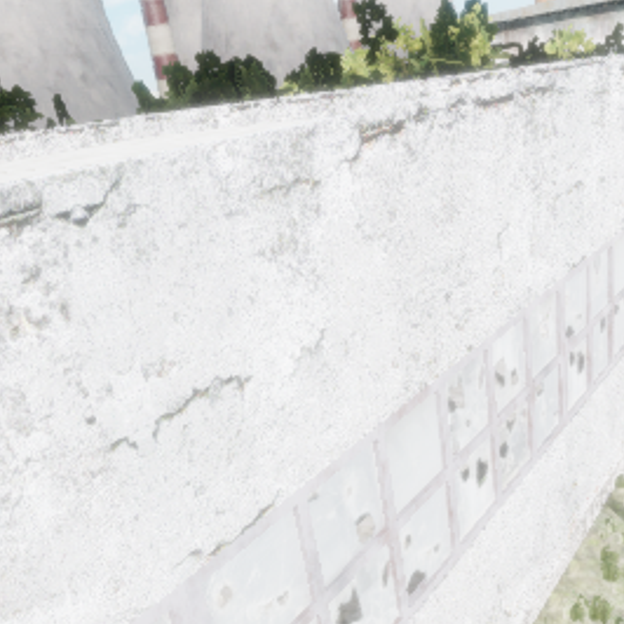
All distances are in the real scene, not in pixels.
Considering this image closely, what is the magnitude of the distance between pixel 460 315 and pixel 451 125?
2018 millimetres

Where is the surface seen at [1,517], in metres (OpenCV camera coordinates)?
(-1.69, 1.15, 4.20)

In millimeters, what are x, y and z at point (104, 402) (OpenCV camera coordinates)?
(-1252, 585, 4731)

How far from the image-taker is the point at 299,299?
6203 millimetres

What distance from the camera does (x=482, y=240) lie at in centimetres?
886

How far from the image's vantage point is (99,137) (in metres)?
26.9

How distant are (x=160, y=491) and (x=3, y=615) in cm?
124

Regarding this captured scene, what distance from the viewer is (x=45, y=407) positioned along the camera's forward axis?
14.5 feet

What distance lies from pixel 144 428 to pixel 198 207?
1523mm

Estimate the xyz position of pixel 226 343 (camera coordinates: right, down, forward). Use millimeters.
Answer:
(-596, 264, 5557)

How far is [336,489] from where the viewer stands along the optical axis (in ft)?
53.7

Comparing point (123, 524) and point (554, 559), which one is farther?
point (554, 559)

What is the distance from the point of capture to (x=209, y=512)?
545 centimetres

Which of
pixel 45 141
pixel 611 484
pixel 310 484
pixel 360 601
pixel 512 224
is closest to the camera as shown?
pixel 310 484

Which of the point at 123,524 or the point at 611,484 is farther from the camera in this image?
the point at 611,484

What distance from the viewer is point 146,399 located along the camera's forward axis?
16.4ft

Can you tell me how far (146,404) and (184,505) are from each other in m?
0.81

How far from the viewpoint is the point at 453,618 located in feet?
29.0

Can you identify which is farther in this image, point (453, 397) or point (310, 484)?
point (453, 397)

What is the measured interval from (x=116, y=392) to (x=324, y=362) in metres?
2.17

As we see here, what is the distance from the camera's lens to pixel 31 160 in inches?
890

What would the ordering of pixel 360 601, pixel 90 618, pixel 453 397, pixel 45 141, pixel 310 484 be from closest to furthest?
1. pixel 90 618
2. pixel 310 484
3. pixel 360 601
4. pixel 453 397
5. pixel 45 141

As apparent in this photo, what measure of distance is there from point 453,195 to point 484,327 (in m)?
1.73
